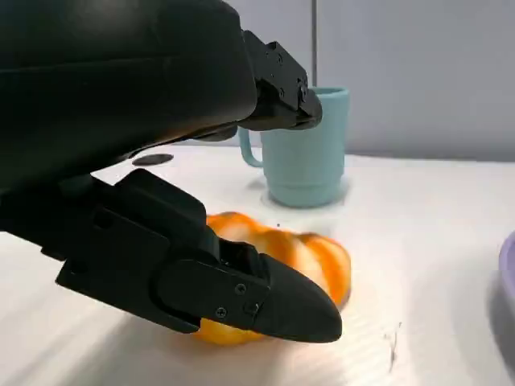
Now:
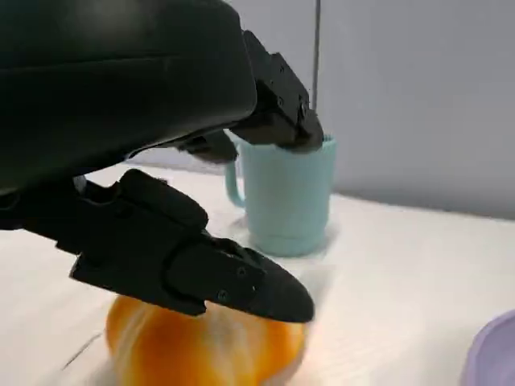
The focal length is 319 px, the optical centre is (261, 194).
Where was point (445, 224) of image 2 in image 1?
[453, 171]
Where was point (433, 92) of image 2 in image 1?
[437, 41]
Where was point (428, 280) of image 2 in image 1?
[444, 217]
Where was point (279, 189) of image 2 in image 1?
[297, 140]
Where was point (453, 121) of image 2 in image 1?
[458, 68]
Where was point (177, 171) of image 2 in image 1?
[182, 145]
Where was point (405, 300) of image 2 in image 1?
[425, 235]
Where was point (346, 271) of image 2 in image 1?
[365, 216]
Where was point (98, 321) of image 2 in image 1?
hidden
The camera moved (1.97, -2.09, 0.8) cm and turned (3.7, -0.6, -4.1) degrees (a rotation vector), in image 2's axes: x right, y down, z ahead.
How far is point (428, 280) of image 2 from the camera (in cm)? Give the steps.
In image 1: (444, 217)
Lens distortion: small
With the camera's turn undone = (444, 217) rotated by (-3.7, 0.6, 4.1) degrees = (447, 251)
Disparity in y = 251 - 280 = -29 px
Pixels from centre = 251 - 194 = 57 px
Depth = (focal length * move down - pixels from centre * move ahead) / disparity = (319 * (-2.09) - 57 * 0.8) / (-29) = (-666.71 - 45.6) / (-29) = -712.31 / (-29) = 24.6 cm
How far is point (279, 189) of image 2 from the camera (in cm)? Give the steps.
In image 1: (297, 140)
Lens distortion: small
With the camera's turn undone = (297, 140) rotated by (-3.7, 0.6, 4.1) degrees = (303, 164)
Disparity in y = 164 - 189 = -25 px
Pixels from centre = 164 - 194 = -30 px
Depth = (focal length * move down - pixels from centre * move ahead) / disparity = (319 * (-2.09) - (-30) * 0.8) / (-25) = (-666.71 - (-24)) / (-25) = -642.71 / (-25) = 25.7 cm
